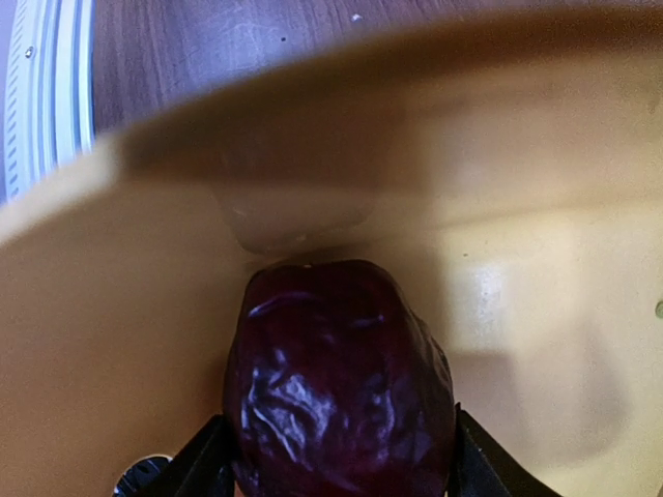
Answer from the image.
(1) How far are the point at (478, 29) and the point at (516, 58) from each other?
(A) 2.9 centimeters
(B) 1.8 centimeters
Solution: (B) 1.8 centimeters
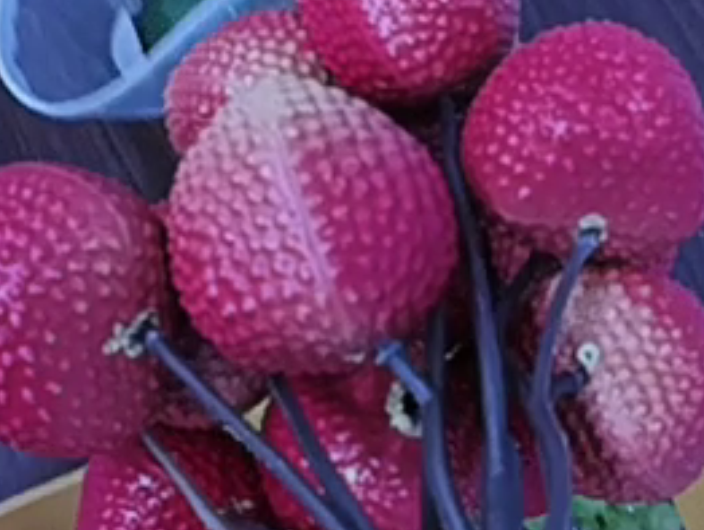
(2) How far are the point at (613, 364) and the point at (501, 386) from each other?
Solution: 1.9 centimeters.
